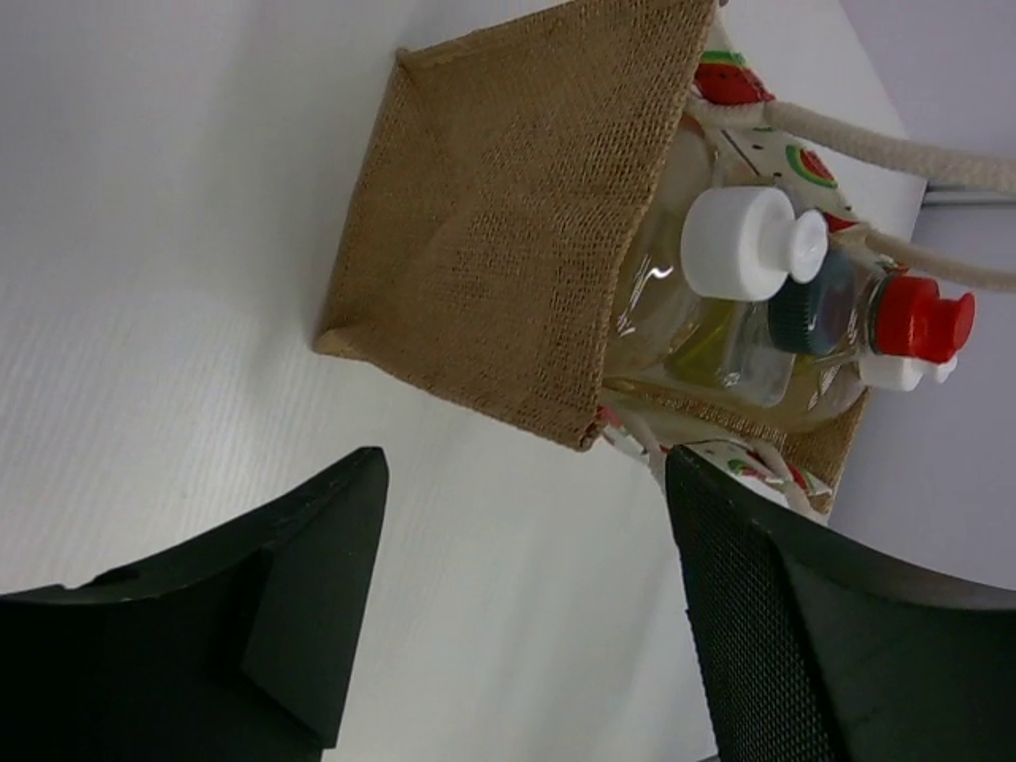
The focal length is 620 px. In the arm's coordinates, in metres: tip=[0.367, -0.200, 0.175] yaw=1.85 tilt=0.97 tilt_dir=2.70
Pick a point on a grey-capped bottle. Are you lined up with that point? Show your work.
Grey-capped bottle: pixel (818, 310)
Where the gripper would land, going straight down: (269, 374)
Error right in the image ≈ 0.109 m
Error up in the image ≈ 0.031 m
Image right, in the arm's axes = (cos(yaw), sin(yaw)) = (cos(1.85), sin(1.85)) = (-0.276, 0.961)
Image up, in the arm's axes = (-sin(yaw), cos(yaw)) = (-0.961, -0.276)
Move = error right × image right + error up × image up = 0.109 × (-0.276, 0.961) + 0.031 × (-0.961, -0.276) = (-0.060, 0.096) m
New position = tip + move = (0.367, -0.200) + (-0.060, 0.096) = (0.307, -0.104) m
Distance to move = √((-0.060)² + 0.096²) = 0.113 m
Lined up (within 0.02 m)? 0.113 ≥ 0.02, so no
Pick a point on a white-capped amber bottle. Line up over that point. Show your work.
White-capped amber bottle: pixel (746, 242)
Where the gripper would land, going straight down: (269, 374)
Error right in the image ≈ 0.059 m
Error up in the image ≈ 0.052 m
Image right, in the arm's axes = (cos(yaw), sin(yaw)) = (cos(1.85), sin(1.85)) = (-0.276, 0.961)
Image up, in the arm's axes = (-sin(yaw), cos(yaw)) = (-0.961, -0.276)
Move = error right × image right + error up × image up = 0.059 × (-0.276, 0.961) + 0.052 × (-0.961, -0.276) = (-0.066, 0.042) m
New position = tip + move = (0.367, -0.200) + (-0.066, 0.042) = (0.301, -0.158) m
Distance to move = √((-0.066)² + 0.042²) = 0.078 m
Already lined up (within 0.02 m)? 0.078 ≥ 0.02, so no
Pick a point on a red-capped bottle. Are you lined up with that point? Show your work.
Red-capped bottle: pixel (913, 315)
Where the gripper would land, going straight down: (269, 374)
Error right in the image ≈ 0.150 m
Error up in the image ≈ 0.028 m
Image right, in the arm's axes = (cos(yaw), sin(yaw)) = (cos(1.85), sin(1.85)) = (-0.276, 0.961)
Image up, in the arm's axes = (-sin(yaw), cos(yaw)) = (-0.961, -0.276)
Move = error right × image right + error up × image up = 0.150 × (-0.276, 0.961) + 0.028 × (-0.961, -0.276) = (-0.068, 0.136) m
New position = tip + move = (0.367, -0.200) + (-0.068, 0.136) = (0.299, -0.064) m
Distance to move = √((-0.068)² + 0.136²) = 0.152 m
Lined up (within 0.02 m)? 0.152 ≥ 0.02, so no
